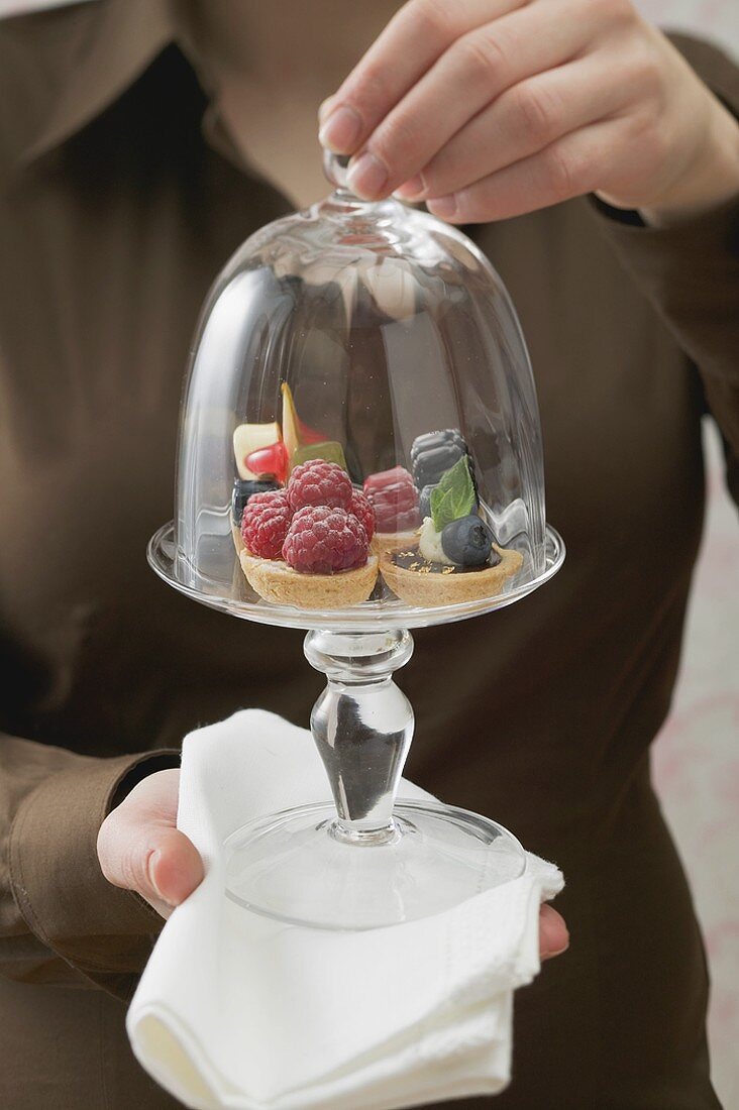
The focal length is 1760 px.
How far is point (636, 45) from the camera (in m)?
0.63
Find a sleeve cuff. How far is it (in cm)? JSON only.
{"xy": [76, 870], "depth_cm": 58.1}
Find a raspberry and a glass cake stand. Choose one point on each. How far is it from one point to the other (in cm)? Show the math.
Raspberry: pixel (324, 541), depth ~ 53.2 cm
Glass cake stand: pixel (376, 418), depth ~ 57.1 cm
Offset in the image plane ~ 4.3 cm
Depth offset = 57.1 - 53.2 = 3.9 cm
Distance = sqrt(offset in the image plane**2 + depth offset**2) = sqrt(4.3**2 + 3.9**2) = 5.8 cm
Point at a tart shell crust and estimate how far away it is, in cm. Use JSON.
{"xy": [449, 581], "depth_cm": 54.2}
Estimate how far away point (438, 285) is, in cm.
59.8
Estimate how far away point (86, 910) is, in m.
0.58
